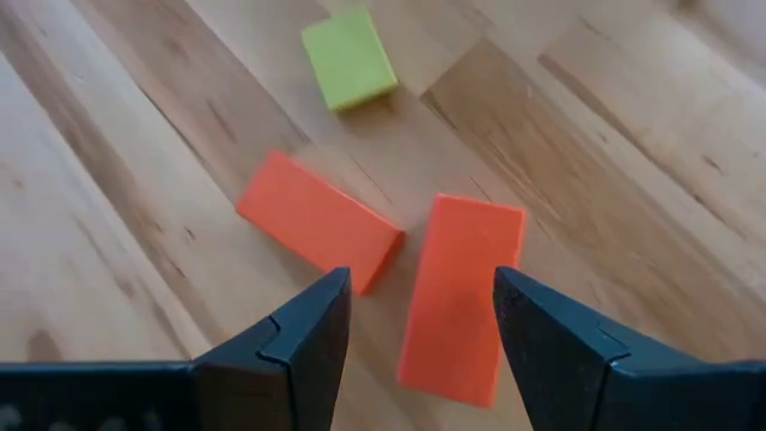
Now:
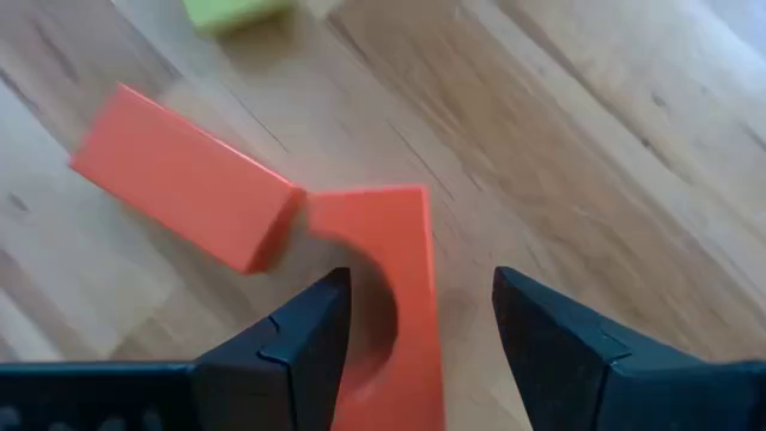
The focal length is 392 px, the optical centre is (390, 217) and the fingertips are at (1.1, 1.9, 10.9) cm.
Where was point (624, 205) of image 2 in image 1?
[679, 254]
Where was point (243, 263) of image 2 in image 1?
[360, 288]
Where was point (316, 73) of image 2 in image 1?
[414, 139]
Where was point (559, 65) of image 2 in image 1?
[618, 133]
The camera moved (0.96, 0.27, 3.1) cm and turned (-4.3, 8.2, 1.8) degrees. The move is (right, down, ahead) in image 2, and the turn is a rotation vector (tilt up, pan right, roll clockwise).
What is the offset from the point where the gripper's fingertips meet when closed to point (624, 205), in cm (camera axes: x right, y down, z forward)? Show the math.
In image 1: (679, 254)
Lens distortion: small, but the parallax is too slight for a reliable depth
Depth by eye ≈ 11.9 cm
Right of the camera = (x − centre x) × depth / focal length = (624 − 390) × 11.9 / 392 = 7.1 cm
Down from the camera = (y − centre y) × depth / focal length = (205 − 217) × 11.9 / 392 = -0.4 cm
From the fingertips = (right, down, depth) − fingertips = (7.1, -0.4, 11.9) − (1.1, 1.9, 10.9) = (6.0, -2.3, 1.0) cm
Would the fingertips close on that exact spot? no
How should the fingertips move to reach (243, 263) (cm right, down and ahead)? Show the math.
In image 1: (360, 288)
Lens distortion: small
Corrected for the turn = (360, 288) rotated by (4.3, -8.2, -1.8) degrees = (305, 261)
Shift in x = 305 − 243 = 62 px
Pixels from centre = 305 − 390 = -85 px
Depth = (focal length × move right − pixels from centre × move ahead) / shift = (392 × 0.96 − (-85) × 3.1) / 62 = (376.32 − (-263.5)) / 62 = 639.82 / 62 = 10.3 cm
Right of the camera = (x − centre x) × depth / focal length = (243 − 390) × 10.3 / 392 = -3.9 cm
Down from the camera = (y − centre y) × depth / focal length = (263 − 217) × 10.3 / 392 = 1.2 cm
From the fingertips = (right, down, depth) − fingertips = (-3.9, 1.2, 10.3) − (1.1, 1.9, 10.9) = (-5.0, -0.7, -0.6) cm
Would the fingertips close on that exact spot? maybe
